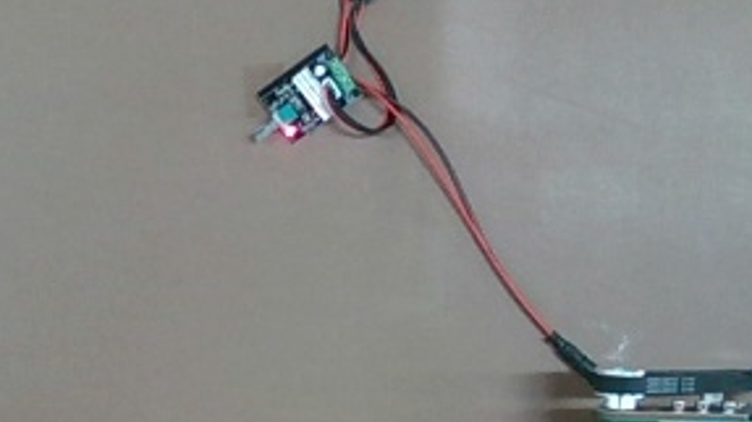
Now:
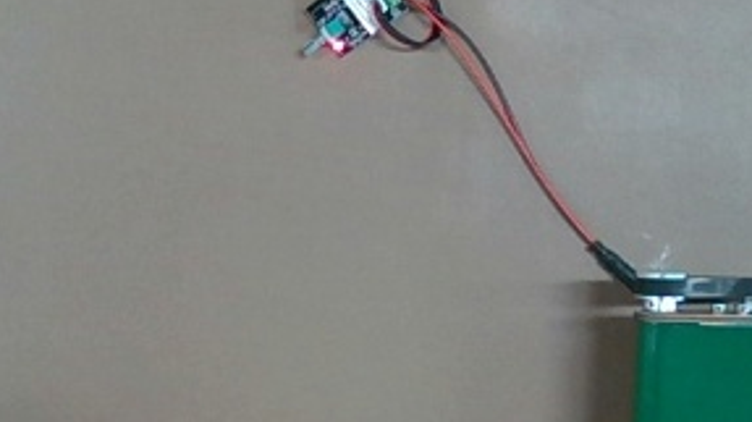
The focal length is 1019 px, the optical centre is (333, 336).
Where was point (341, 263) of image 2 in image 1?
[292, 353]
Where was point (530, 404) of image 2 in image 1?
out of view
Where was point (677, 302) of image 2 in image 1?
[636, 400]
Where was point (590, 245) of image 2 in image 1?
[548, 336]
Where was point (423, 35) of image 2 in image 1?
[377, 121]
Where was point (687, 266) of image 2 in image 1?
[645, 358]
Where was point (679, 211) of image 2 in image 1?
[637, 302]
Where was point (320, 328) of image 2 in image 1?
[270, 421]
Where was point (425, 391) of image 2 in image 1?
out of view
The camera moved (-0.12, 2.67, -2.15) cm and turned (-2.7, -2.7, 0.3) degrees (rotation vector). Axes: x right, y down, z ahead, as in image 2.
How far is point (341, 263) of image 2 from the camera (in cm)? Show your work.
Same point in image 1: (292, 353)
Lens distortion: small
With the camera's turn undone = (292, 353) rotated by (2.7, 2.7, -0.3) degrees = (340, 305)
Shift in y = 305 - 263 = 42 px
Pixels from centre = 305 - 336 = -31 px
Depth = (focal length · move down - pixels from centre · move ahead) / shift = (1019 · 2.67 - (-31) · (-2.15)) / 42 = (2720.73 - 66.65) / 42 = 2654.08 / 42 = 63.2 cm
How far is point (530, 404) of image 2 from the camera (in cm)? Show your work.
Same point in image 1: out of view, so can't triangulate
Depth by eye ≈ 63.3 cm
